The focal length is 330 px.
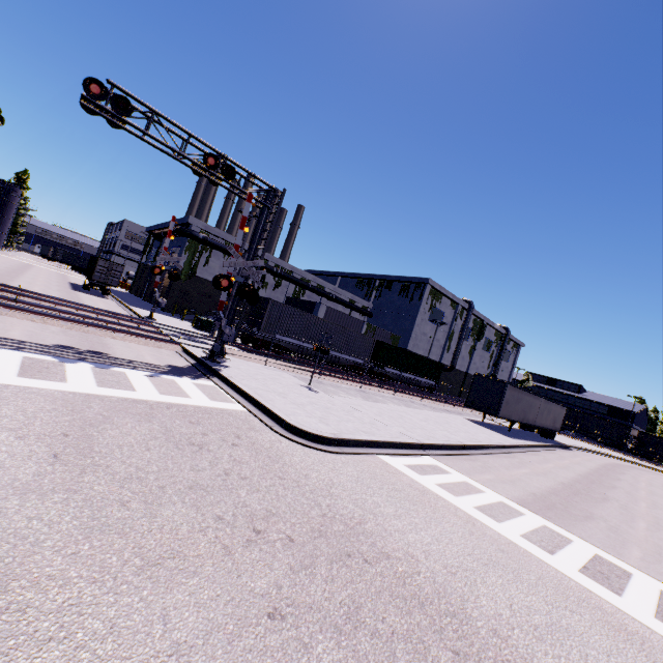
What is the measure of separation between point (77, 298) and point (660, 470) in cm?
6496

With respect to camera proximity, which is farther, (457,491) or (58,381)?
(457,491)

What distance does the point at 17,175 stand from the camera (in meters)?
72.8

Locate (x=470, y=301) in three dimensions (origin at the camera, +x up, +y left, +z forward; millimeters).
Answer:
(4940, -23314, 55469)

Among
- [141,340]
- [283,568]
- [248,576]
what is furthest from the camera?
[141,340]

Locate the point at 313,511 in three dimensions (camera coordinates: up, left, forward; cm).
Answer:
(-290, 29, 536)

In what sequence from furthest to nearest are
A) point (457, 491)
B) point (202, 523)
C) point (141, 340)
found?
point (141, 340) → point (457, 491) → point (202, 523)

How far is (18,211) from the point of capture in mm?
73188

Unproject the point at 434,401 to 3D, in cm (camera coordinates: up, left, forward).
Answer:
(-693, -1021, 3284)

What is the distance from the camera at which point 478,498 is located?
8617mm

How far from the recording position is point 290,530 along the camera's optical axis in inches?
182

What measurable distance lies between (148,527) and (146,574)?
0.70 metres

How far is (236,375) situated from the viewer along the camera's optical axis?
13.2 m

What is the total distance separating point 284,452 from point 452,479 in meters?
5.28

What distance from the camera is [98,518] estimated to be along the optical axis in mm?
3715

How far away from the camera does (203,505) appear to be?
180 inches

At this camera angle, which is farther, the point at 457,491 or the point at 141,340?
the point at 141,340

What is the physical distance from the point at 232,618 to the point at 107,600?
1.08m

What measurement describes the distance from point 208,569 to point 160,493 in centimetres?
148

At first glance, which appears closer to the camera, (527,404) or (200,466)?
(200,466)

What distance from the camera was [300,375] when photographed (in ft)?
68.4

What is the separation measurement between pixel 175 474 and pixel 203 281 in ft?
120

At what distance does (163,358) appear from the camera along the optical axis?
43.1 ft
